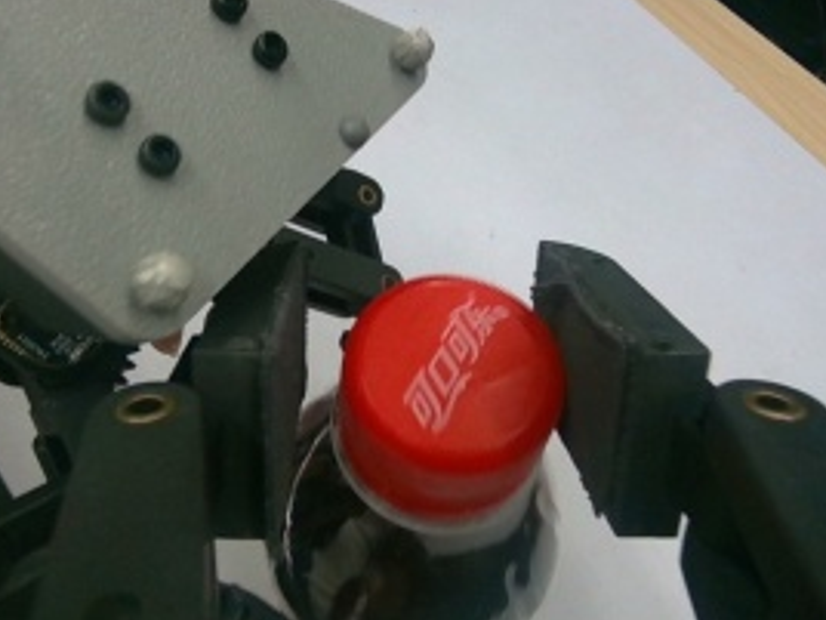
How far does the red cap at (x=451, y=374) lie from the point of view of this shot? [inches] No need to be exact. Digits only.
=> 4
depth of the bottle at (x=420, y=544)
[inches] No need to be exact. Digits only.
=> 4
